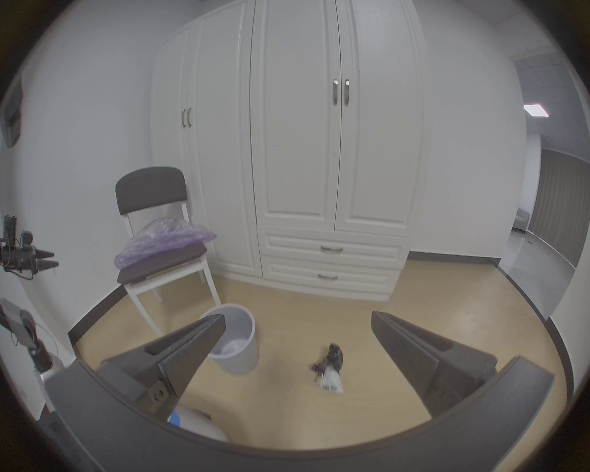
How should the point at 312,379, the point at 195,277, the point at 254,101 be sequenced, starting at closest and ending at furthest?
the point at 312,379
the point at 254,101
the point at 195,277

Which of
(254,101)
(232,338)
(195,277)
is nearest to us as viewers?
(254,101)

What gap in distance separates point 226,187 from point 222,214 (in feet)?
0.52

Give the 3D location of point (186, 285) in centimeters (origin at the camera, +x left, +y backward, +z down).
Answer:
(78.7, -98.8, 35.0)

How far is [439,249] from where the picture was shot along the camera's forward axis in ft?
3.88

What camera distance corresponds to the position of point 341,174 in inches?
25.10

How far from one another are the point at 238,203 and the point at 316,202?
1.316ft

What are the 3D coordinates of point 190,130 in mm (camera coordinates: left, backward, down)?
(572, -672, -576)

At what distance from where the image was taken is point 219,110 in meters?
0.60

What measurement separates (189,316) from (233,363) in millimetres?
515

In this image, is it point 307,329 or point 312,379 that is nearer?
point 312,379

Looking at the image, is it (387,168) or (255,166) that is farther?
(255,166)

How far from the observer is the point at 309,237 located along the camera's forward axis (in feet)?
2.59

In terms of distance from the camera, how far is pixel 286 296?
3.119 feet

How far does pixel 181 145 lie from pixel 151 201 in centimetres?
35.9

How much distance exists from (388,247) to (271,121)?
794mm

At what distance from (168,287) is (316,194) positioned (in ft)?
3.91

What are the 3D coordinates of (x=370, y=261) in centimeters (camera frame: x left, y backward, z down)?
(-38.3, -76.6, 12.5)

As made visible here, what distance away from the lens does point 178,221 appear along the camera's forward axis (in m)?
0.66

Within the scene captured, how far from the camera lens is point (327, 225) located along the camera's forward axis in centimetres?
74.7

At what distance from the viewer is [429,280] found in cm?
101.5

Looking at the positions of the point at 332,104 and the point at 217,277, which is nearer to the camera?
the point at 332,104

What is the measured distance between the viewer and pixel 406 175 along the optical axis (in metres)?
0.57
